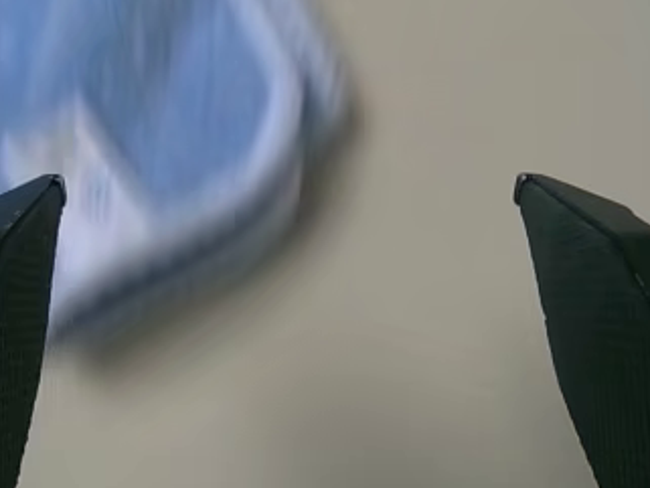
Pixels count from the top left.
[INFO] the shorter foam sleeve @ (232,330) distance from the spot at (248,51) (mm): no shorter foam sleeve visible
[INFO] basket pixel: not in the image
